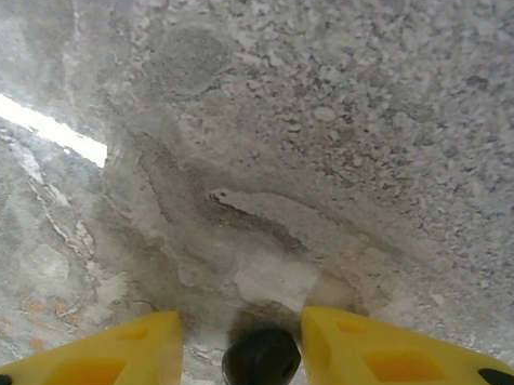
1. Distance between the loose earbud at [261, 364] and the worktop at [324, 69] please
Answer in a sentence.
The distance is about 6.3 cm.
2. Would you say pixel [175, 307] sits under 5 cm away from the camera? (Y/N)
N
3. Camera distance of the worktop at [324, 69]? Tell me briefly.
Depth: 6.6 cm.
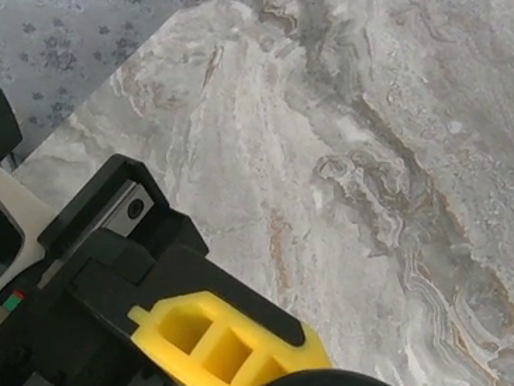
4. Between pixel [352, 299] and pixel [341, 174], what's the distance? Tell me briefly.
About 10.6 cm, straight-line.
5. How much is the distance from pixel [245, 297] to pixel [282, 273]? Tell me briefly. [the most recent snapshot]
Straight line: 30.8 cm.
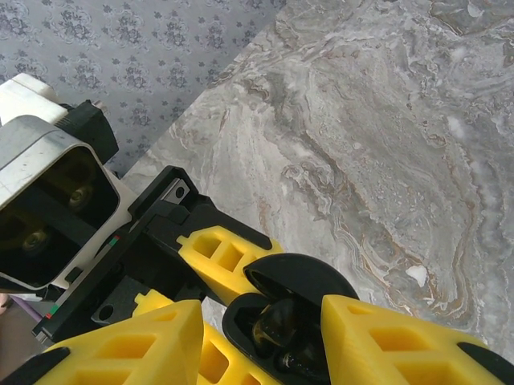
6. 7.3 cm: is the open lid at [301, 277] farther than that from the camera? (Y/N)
Y
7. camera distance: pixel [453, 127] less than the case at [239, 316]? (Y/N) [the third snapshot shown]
N
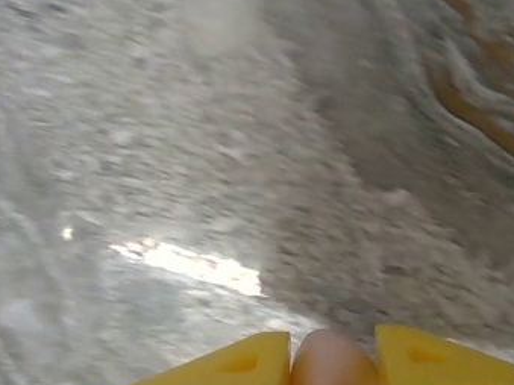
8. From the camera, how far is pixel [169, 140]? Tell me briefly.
10.1 cm from the camera.
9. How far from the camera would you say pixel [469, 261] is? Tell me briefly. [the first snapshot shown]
Estimated at 8.5 cm.
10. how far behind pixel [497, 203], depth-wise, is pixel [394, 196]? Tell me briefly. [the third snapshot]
5.5 cm more distance.
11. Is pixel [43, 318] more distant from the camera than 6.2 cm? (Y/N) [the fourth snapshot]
Y
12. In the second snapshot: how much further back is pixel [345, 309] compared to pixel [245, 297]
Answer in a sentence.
Depth difference is 26.7 cm.
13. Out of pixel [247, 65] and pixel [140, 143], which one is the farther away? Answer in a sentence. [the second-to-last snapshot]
Pixel [140, 143] is further.
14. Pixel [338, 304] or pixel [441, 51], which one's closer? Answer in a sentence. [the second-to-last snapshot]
The closer one is pixel [338, 304].
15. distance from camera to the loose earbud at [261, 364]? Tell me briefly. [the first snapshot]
Somewhere near 9.2 cm.
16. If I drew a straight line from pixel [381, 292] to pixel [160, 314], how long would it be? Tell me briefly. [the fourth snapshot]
About 4.2 cm, straight-line.
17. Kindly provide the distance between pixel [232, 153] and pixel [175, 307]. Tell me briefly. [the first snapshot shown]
Estimated: 4.0 cm.
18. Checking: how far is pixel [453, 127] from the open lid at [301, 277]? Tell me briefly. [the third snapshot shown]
About 35.7 cm.
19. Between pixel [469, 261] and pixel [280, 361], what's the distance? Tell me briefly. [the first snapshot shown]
approx 4.4 cm
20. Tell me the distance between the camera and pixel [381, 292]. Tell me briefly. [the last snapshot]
Approximately 10.0 cm.
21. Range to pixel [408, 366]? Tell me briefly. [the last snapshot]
7.7 cm.
